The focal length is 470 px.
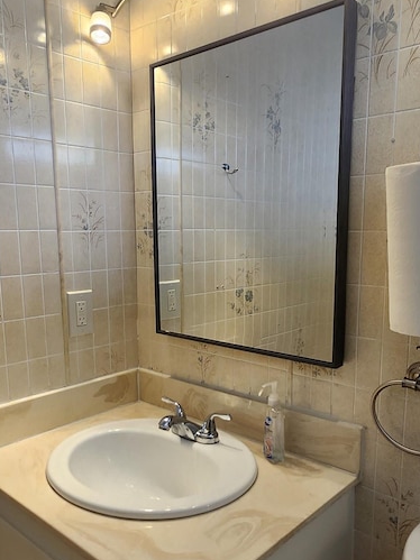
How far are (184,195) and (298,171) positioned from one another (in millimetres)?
391

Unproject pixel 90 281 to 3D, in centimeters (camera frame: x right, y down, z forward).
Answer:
(-36, 1, 141)

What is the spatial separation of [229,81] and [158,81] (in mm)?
268

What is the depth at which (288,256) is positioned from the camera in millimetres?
1157

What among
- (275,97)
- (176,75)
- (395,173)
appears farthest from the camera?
(176,75)

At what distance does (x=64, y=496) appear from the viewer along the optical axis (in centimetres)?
96

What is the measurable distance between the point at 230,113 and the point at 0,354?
2.86 ft

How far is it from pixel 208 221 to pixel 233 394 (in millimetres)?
488

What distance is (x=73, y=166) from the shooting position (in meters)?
1.36

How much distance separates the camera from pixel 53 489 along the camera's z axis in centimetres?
100

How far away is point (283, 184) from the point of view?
3.79 feet

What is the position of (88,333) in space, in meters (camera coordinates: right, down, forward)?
(-0.37, 0.17, 1.42)

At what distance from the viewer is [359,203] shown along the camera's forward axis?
3.35 ft

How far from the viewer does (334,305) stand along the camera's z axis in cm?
105

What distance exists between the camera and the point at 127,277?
1.52 metres

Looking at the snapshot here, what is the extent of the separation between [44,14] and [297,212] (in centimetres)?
85

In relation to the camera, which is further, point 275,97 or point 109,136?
point 109,136

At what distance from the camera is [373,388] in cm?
102

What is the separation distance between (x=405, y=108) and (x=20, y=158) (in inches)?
36.5

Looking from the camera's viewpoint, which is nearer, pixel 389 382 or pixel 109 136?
pixel 389 382

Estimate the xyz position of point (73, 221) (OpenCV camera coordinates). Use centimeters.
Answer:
(-39, -17, 136)

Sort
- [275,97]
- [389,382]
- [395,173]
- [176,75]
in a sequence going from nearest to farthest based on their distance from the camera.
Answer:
1. [395,173]
2. [389,382]
3. [275,97]
4. [176,75]
